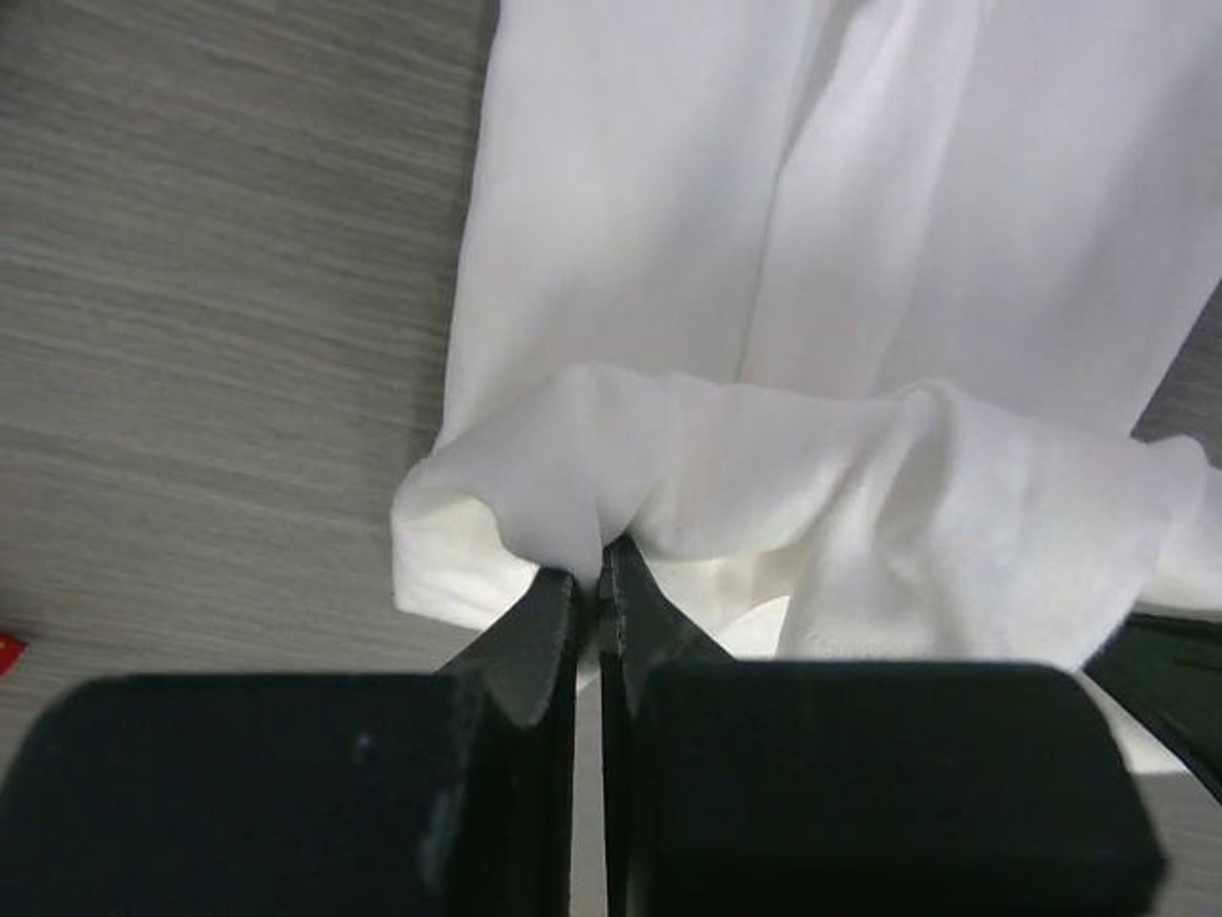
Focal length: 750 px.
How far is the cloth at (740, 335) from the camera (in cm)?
21.4
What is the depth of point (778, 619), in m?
0.171
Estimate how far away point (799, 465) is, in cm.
14.8
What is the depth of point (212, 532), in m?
0.217
